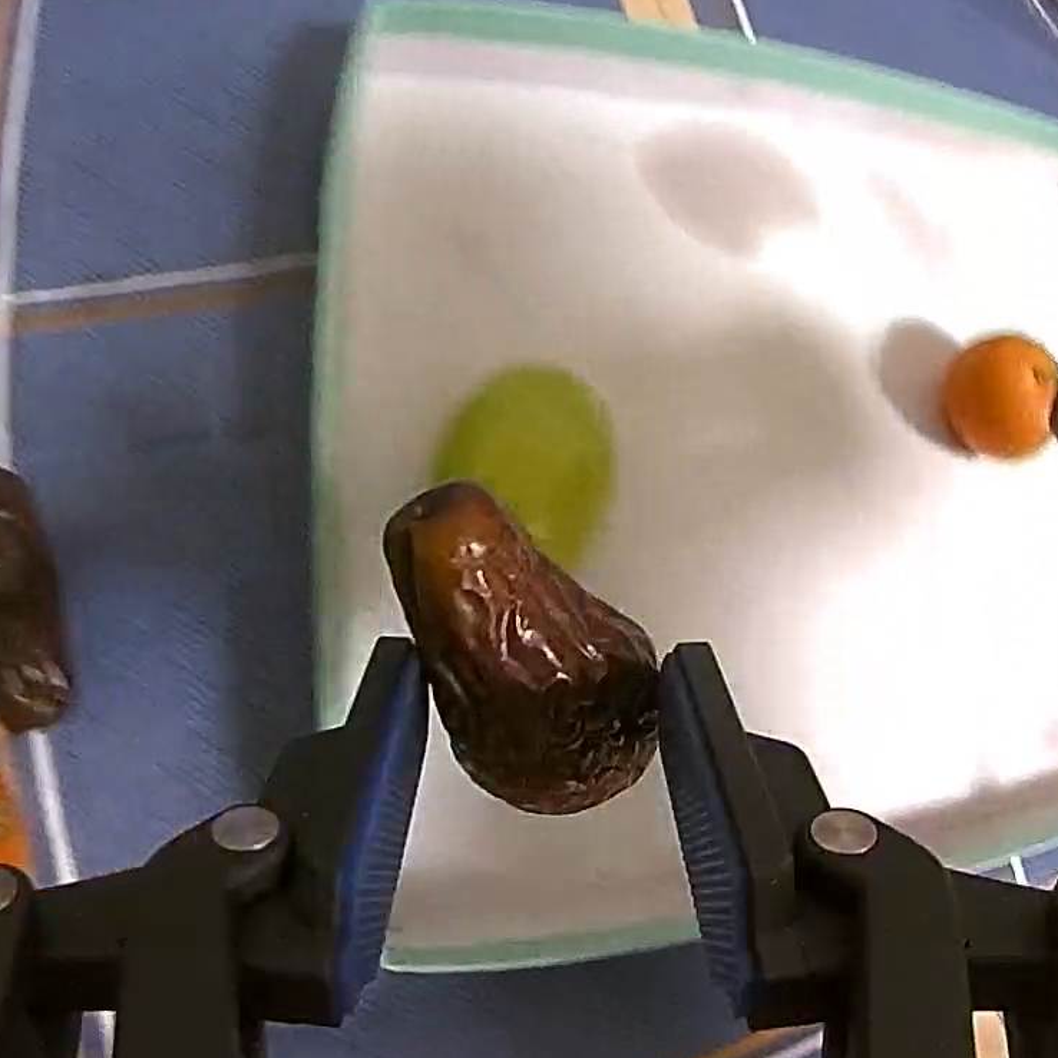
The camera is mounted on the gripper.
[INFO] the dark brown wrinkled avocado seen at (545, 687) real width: 1 in
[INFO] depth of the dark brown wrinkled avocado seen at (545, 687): 4 in
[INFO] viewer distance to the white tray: 10 in
